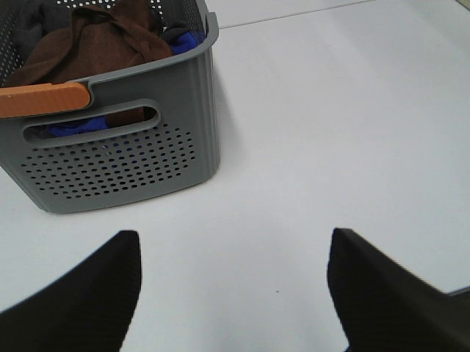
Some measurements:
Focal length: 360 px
Prompt: Before grasping the towel at [95, 45], what lateral and vertical alignment move is needed, in millimeters? No need to be exact.
Response: 172 mm left; 44 mm up

Prompt: Is the grey perforated basket at [110, 166] leftward or rightward of the gripper?
Response: Left

Prompt: Measure the sideways offset of the orange handle at [45, 100] from the jaws. (Unit: millimeters) No need to be exact.
Response: 147 mm left

Prompt: Forward gap along the tool axis between gripper tips and the grey perforated basket at [110, 166], in millimeters? No need to be exact.
Response: About 252 mm

